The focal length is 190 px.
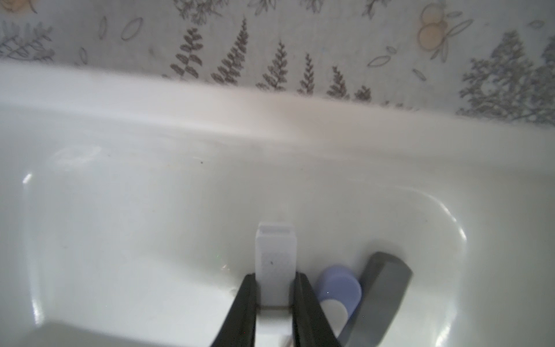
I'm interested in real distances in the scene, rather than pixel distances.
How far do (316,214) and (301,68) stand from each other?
0.204 feet

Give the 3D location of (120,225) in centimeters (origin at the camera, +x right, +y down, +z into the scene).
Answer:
(-7.7, 2.5, 9.7)

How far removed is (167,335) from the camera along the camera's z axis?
4.21 inches

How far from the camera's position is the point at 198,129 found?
90 mm

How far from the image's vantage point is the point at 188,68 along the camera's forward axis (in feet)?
0.290

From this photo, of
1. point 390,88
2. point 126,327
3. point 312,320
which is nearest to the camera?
point 312,320

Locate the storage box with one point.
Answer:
[180, 99]

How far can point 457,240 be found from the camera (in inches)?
3.60

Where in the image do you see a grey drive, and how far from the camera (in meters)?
[385, 285], 0.092 meters

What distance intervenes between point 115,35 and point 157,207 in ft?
0.248

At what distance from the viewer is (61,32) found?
89 mm

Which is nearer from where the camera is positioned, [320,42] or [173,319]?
[320,42]

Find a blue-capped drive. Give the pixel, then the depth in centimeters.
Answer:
(339, 285), 9.0 centimeters

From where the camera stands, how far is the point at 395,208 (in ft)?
0.297

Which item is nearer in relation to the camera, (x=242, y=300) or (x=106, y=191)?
(x=242, y=300)

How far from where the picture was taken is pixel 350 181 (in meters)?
0.090

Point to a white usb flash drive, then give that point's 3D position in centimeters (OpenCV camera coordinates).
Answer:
(275, 249), at (0.1, 3.3, 9.0)

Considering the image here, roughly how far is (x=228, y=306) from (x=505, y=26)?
171 mm

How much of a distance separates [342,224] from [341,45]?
7.4 cm

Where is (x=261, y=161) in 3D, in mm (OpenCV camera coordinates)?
(-6, -5, 90)

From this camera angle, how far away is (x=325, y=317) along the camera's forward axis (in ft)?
0.216
